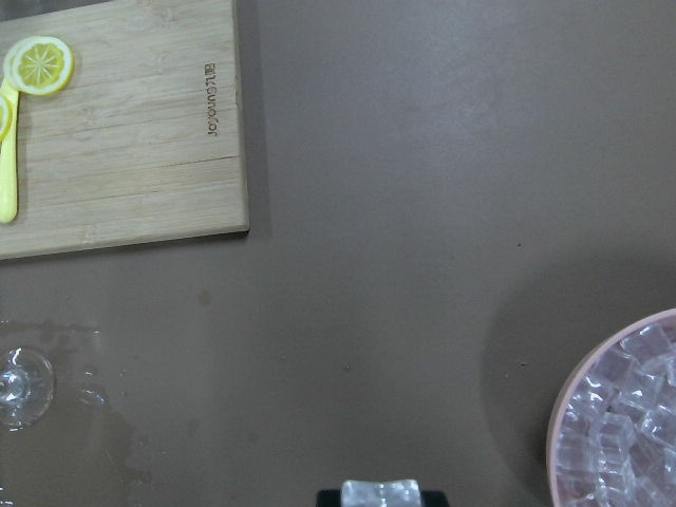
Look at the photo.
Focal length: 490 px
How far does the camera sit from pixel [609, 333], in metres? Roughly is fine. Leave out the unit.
0.38
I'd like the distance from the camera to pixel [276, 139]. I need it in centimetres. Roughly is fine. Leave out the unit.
44
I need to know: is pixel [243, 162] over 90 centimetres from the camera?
no
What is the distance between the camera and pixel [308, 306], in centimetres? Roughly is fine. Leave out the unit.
42
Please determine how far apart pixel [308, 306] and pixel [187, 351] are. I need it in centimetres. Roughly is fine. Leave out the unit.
11
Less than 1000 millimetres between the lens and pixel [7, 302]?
yes
